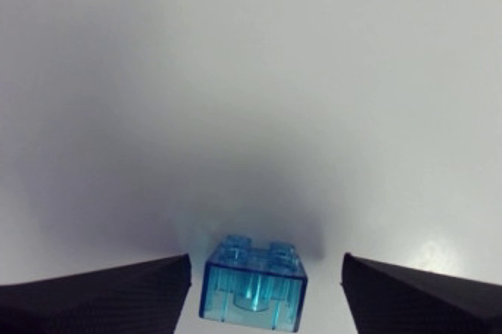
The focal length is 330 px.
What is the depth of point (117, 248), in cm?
12.6
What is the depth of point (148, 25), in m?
0.13
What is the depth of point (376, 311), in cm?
8.5
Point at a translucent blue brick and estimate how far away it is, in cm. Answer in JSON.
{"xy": [252, 281], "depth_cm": 9.7}
